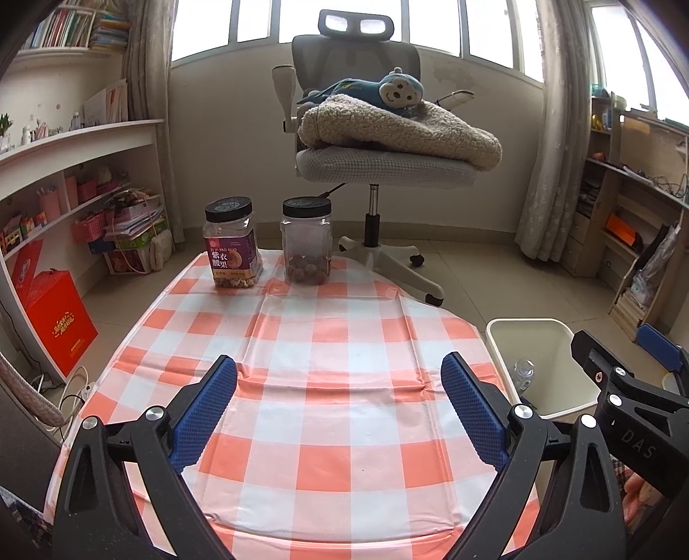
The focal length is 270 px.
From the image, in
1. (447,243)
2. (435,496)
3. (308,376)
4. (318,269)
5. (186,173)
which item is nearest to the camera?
(435,496)

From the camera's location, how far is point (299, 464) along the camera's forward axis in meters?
0.23

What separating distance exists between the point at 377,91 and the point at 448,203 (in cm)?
92.3

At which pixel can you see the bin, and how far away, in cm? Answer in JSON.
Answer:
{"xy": [556, 345], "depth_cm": 41.5}

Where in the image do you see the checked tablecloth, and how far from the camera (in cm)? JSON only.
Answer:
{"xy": [336, 345], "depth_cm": 39.2}

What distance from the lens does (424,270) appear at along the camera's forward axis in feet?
3.69

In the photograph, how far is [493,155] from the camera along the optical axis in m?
0.58

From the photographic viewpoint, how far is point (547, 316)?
0.85 metres

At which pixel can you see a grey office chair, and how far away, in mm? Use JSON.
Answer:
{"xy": [366, 69], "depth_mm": 811}

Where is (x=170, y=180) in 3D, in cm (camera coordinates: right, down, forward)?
(-87.2, -54.0, 109.3)

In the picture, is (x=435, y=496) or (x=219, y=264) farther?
(x=219, y=264)

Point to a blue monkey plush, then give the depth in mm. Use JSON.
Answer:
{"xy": [388, 91], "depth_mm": 517}

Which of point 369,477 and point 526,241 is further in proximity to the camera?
point 526,241

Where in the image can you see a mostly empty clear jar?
[307, 241]

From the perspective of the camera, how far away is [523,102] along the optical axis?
96.6 cm

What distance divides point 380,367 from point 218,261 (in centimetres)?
35.8

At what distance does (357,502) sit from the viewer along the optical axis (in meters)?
0.20

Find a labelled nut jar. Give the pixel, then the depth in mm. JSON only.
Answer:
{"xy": [233, 246], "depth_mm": 462}

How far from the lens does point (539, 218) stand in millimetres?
1073

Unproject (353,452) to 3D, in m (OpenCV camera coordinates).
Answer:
(0.016, 0.181, 0.248)

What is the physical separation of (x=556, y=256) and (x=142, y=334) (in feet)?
5.96

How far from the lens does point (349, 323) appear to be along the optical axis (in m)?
0.43

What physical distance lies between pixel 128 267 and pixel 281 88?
1.14 metres
